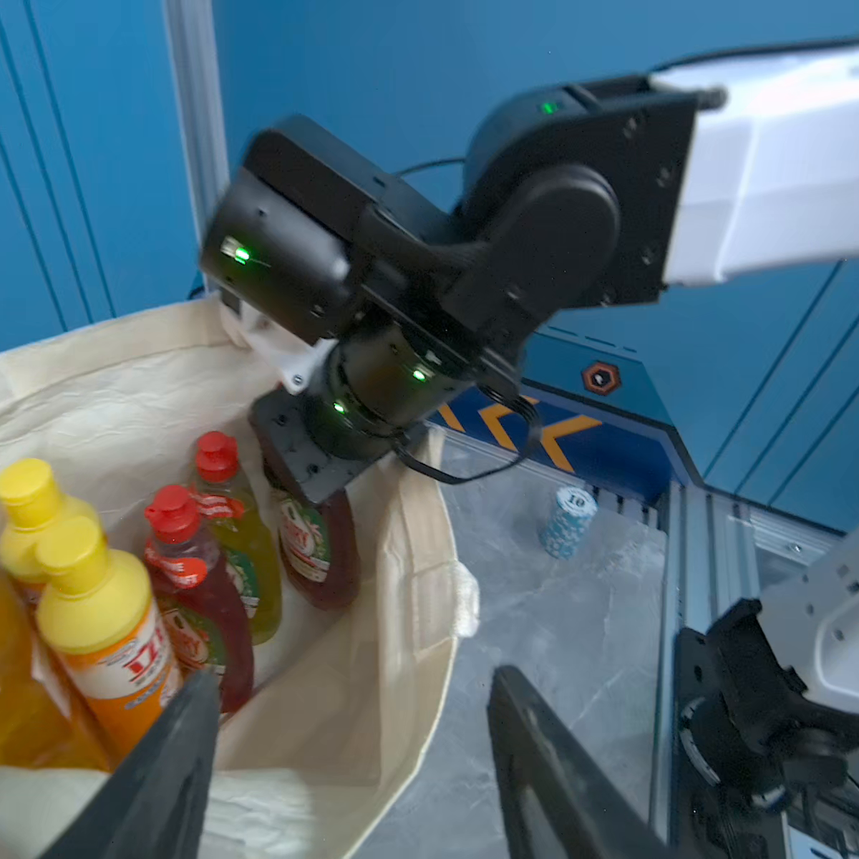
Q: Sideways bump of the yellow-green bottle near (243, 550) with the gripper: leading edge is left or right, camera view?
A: Left.
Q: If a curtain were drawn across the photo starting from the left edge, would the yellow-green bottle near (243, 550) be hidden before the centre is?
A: Yes.
